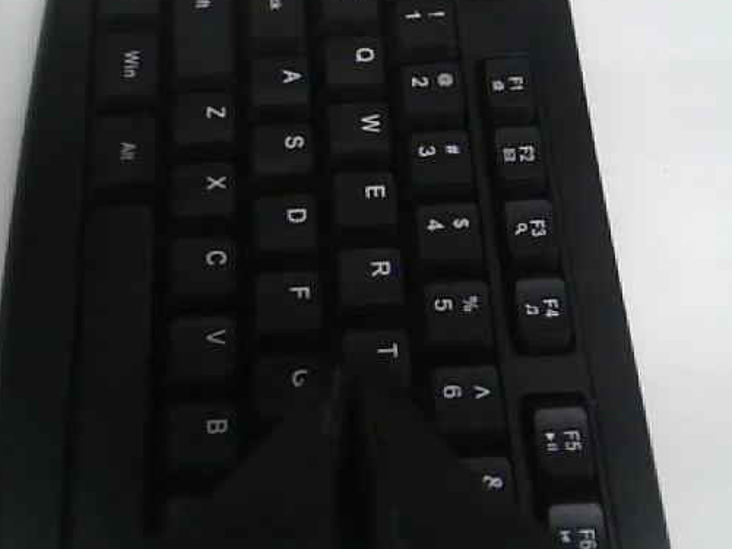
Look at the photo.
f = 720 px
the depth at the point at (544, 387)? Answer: About 0.16 m.
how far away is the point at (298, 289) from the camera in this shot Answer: About 0.16 m.
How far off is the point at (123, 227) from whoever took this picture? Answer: About 0.17 m.
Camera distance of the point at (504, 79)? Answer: About 0.18 m.
